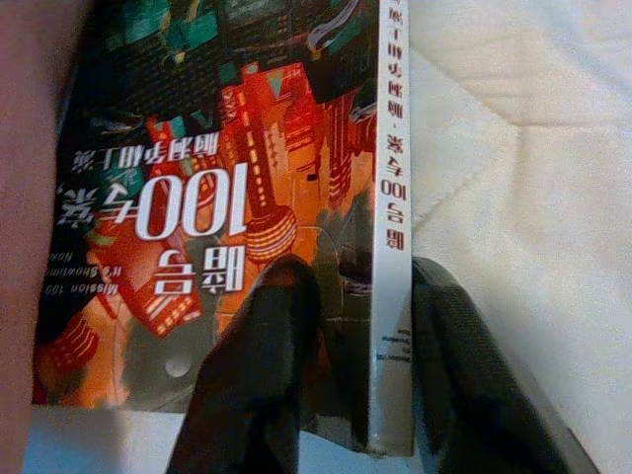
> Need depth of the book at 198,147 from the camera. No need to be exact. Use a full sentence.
Measured from the camera, the book at 198,147 is 129 millimeters away.
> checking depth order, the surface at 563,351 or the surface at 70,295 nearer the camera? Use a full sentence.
In the depth comparison of the surface at 563,351 and the surface at 70,295, the closer one is the surface at 563,351.
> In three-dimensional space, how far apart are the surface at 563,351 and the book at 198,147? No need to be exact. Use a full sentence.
distance from the surface at 563,351 to the book at 198,147 is roughly 118 millimeters
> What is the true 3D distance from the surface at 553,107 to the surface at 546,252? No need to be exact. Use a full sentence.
Measured in 3D, the distance from the surface at 553,107 to the surface at 546,252 is 46 millimeters.
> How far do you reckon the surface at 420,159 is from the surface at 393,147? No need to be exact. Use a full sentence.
The direct distance between the surface at 420,159 and the surface at 393,147 works out to 24 millimeters.
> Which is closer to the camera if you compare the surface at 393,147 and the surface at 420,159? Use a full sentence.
In the depth comparison of the surface at 393,147 and the surface at 420,159, the closer one is the surface at 393,147.
